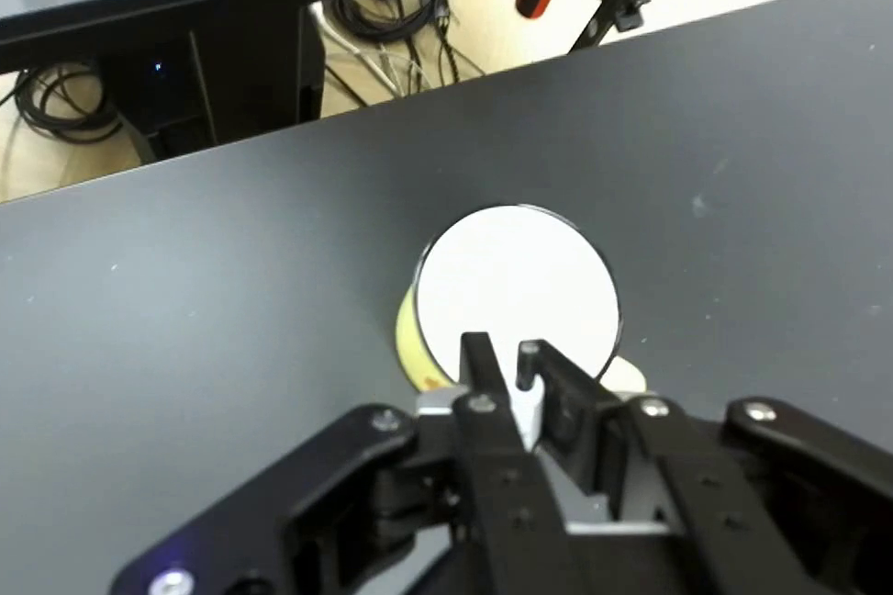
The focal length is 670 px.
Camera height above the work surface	36.4 cm
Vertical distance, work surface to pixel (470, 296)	9.8 cm
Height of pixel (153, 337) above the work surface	0.0 cm
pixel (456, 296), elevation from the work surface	9.7 cm
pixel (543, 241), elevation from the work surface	9.5 cm
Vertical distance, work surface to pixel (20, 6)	6.7 cm
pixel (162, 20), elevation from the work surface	4.3 cm
